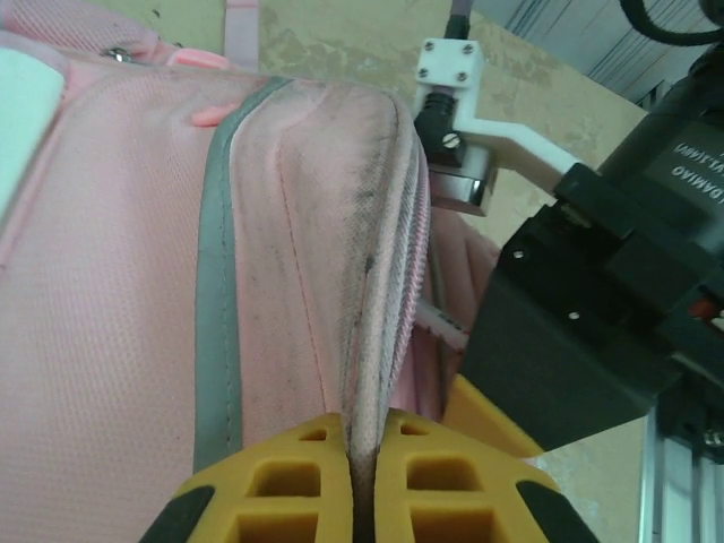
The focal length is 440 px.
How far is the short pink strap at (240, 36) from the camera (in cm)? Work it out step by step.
Physical size ~ 2.6 cm
Edge pixels: (225, 36), (258, 36)
Apparent size = 258 - 225 = 33 px
Distance from the camera = focal length * physical size / apparent size = 440 * 2.6 / 33 = 34.7 cm
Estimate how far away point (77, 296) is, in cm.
17.0
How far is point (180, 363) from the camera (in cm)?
16.5
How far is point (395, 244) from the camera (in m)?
0.085
